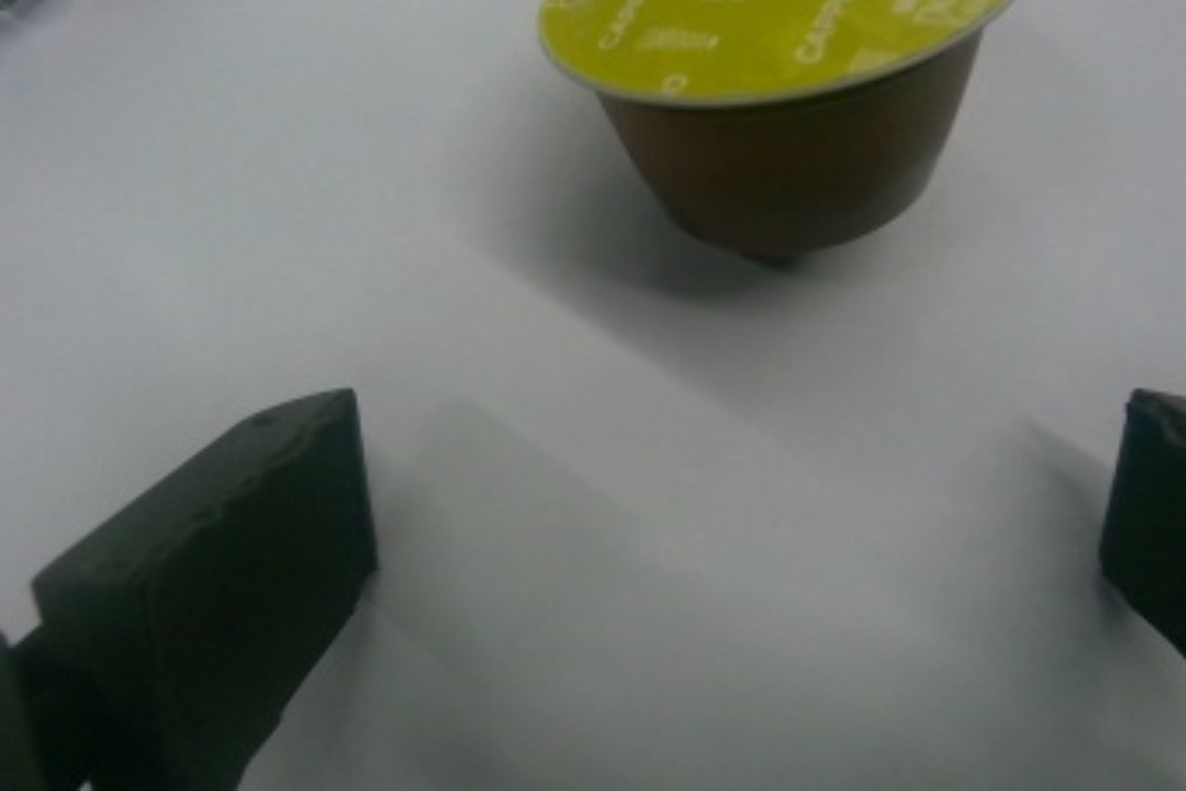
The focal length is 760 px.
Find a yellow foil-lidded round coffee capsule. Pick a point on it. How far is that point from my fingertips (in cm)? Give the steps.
Where the fingertips would meet: pixel (726, 429), depth: about 11.2 cm
Yellow foil-lidded round coffee capsule: pixel (687, 29), depth: about 7.6 cm
Forward = object depth - fingertip depth = 7.6 - 11.2 = -3.6 cm
Right of the fingertips: about -0.7 cm
Down from the fingertips: about -4.2 cm
Straight-line distance = sqrt(forward^2 + right^2 + down^2) = sqrt((-3.6)^2 + (-0.7)^2 + (-4.2)^2) = 5.6 cm
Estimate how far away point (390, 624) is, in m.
0.095
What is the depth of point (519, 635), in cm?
9.5
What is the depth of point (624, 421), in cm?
10.3
